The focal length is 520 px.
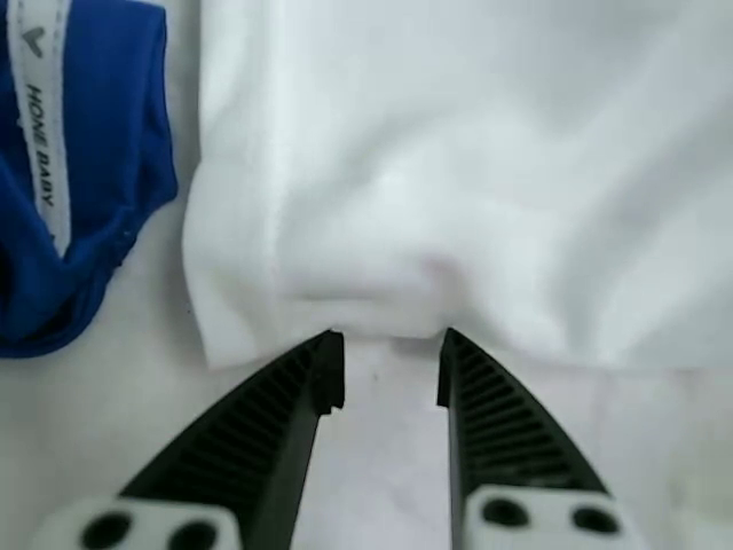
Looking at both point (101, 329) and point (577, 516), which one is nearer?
point (577, 516)

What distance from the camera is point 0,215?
4.46 inches

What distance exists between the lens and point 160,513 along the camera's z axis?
0.079 meters

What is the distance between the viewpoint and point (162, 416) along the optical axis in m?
0.147

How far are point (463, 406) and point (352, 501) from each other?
56 millimetres

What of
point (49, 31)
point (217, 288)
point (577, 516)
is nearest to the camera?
point (577, 516)

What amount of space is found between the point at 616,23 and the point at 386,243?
0.074m

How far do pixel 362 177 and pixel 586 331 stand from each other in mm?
68

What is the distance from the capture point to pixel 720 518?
13.8 cm

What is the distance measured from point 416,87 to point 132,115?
0.066 meters

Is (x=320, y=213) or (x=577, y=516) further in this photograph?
(x=320, y=213)

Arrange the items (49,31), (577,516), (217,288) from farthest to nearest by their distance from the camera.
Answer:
1. (217,288)
2. (49,31)
3. (577,516)

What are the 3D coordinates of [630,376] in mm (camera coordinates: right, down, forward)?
(68, 26, 134)

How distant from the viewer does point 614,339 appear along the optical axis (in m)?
0.128

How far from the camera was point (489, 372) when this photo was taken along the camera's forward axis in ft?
0.397

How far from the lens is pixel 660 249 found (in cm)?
12.7

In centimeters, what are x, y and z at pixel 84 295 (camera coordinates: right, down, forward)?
(-6.7, 0.4, 12.3)

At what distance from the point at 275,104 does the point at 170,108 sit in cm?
2.9

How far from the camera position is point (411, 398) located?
14.0 centimetres

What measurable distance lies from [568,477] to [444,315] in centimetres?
5.1

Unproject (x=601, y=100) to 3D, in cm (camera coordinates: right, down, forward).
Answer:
(5.6, -4.2, 12.4)

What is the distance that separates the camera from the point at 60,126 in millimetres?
117
